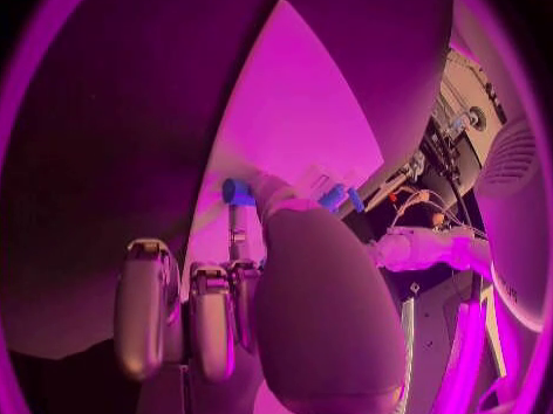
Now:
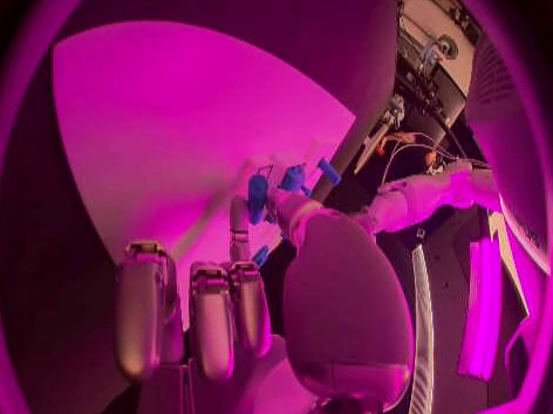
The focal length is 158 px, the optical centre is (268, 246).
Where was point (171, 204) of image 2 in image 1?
[262, 169]
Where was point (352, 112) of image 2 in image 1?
[381, 155]
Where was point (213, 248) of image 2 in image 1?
[258, 225]
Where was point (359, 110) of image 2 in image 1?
[387, 155]
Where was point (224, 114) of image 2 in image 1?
[320, 125]
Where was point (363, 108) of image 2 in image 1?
[391, 154]
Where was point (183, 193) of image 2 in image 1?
[272, 166]
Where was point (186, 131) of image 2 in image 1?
[299, 124]
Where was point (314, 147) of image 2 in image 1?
[352, 174]
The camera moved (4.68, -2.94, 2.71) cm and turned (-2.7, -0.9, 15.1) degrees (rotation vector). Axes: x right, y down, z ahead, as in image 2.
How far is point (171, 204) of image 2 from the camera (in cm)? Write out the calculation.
In image 1: (262, 169)
Lens distortion: too large to triangulate
Depth ≈ 9.0 cm
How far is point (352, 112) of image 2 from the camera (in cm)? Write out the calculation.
In image 1: (381, 155)
Lens distortion: too large to triangulate
Depth ≈ 22.6 cm
